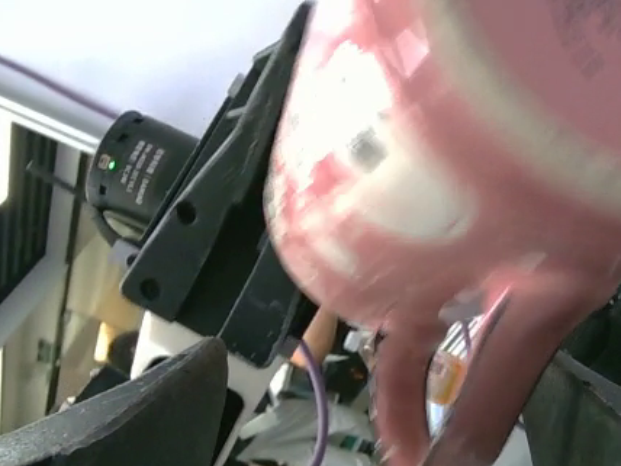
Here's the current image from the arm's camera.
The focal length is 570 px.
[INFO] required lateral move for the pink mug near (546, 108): right
